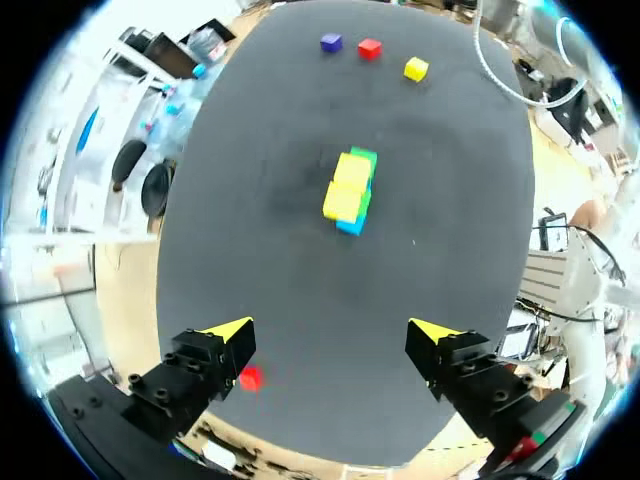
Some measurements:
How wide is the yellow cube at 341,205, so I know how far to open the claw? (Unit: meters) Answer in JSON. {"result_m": 0.032}
